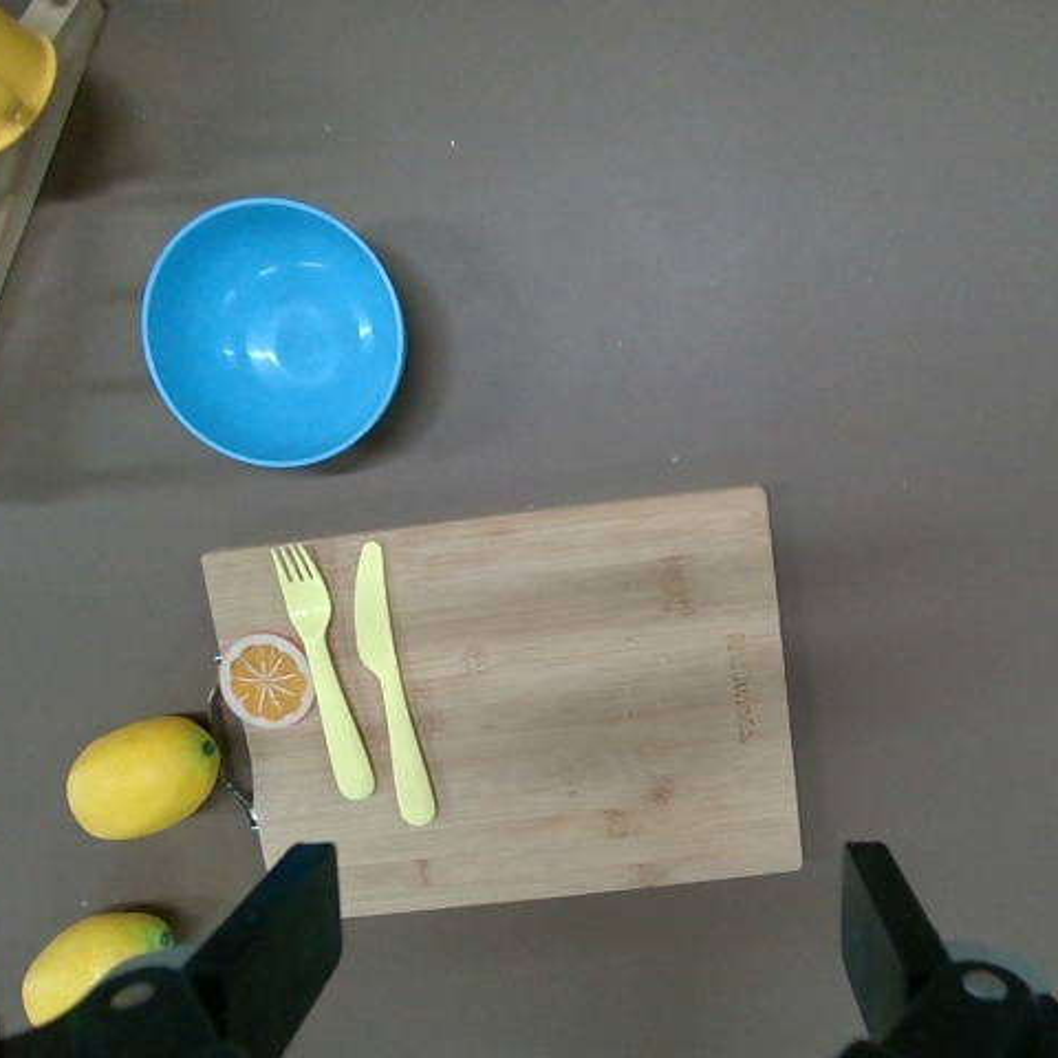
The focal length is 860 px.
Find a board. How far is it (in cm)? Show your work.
Position in the image: (571, 684)
Endpoints: (247, 738), (783, 677)
Apparent span = √((783 - 247)² + (738 - 677)²) = 539 px
Actual span ≈ 32.4 cm
Distance = focal length · actual span / apparent span = 860 · 32.4 / 539 = 51.7 cm
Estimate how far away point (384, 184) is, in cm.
47.5
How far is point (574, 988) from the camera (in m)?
0.550
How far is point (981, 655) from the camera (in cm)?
51.3
